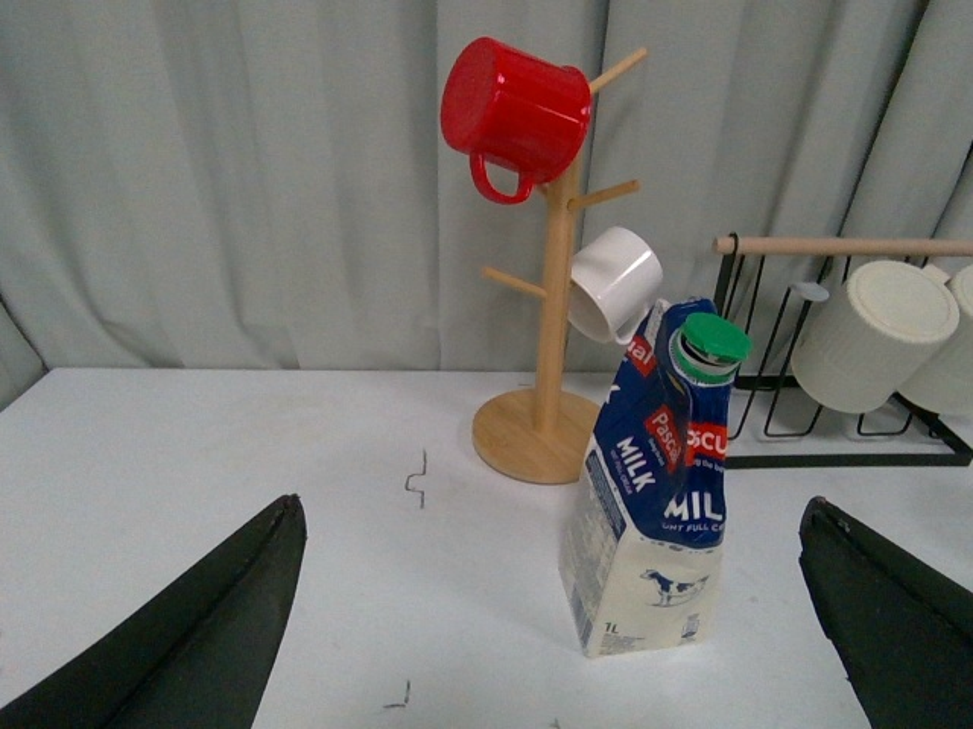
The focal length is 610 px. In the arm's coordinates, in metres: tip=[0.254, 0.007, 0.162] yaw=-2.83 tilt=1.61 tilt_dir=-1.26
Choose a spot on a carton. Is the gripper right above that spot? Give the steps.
Carton: pixel (654, 501)
Where the gripper would land: below the image
Error right in the image: about 0.080 m
Error up in the image: about 0.158 m
Image right, in the arm's axes = (cos(yaw), sin(yaw)) = (cos(-2.83), sin(-2.83)) = (-0.952, -0.307)
Image up, in the arm's axes = (-sin(yaw), cos(yaw)) = (0.307, -0.952)
Move = error right * image right + error up * image up = 0.080 * (-0.952, -0.307) + 0.158 * (0.307, -0.952) = (-0.028, -0.175) m
Goal = tip + move = (0.254, 0.007) + (-0.028, -0.175) = (0.226, -0.168) m
Distance to move = sqrt((-0.028)^2 + (-0.175)^2) = 0.177 m
Lined up (within 0.02 m)? 0.177 >= 0.02, so no
